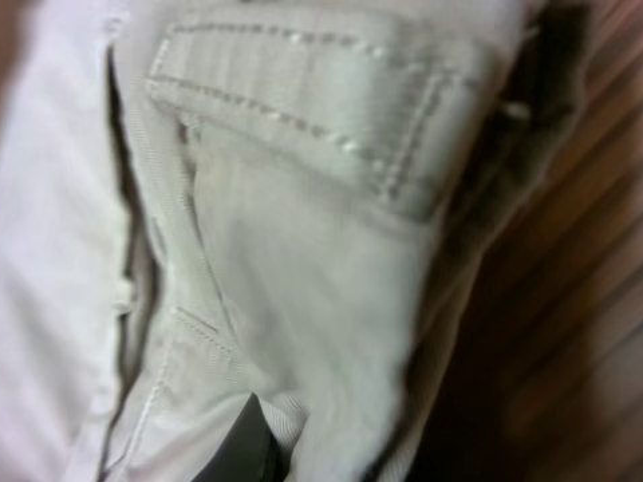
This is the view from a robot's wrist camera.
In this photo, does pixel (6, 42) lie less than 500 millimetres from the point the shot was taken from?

Yep.

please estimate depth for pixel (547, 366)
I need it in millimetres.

120 millimetres.

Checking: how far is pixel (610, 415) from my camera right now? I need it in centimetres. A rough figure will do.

11 centimetres.

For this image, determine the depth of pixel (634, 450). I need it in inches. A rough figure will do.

4 inches.

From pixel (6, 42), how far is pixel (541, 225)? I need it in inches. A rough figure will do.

12 inches.

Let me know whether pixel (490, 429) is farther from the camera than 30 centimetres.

Nope.

